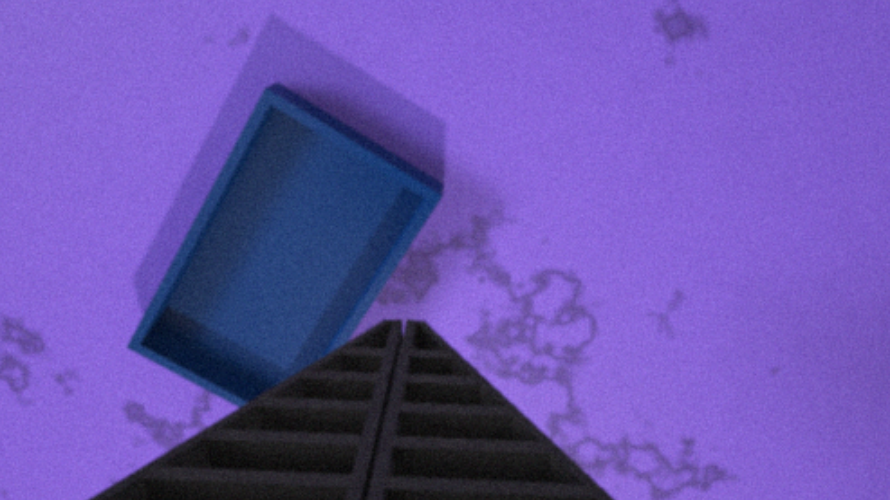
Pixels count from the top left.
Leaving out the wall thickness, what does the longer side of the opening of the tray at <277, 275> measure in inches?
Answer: about 3.0 inches
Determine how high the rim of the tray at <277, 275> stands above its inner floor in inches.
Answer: about 0.3 inches
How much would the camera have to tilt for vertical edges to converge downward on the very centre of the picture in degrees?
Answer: about 21 degrees
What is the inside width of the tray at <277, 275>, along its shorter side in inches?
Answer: about 1.7 inches
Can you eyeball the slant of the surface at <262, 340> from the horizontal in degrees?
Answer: about 0 degrees
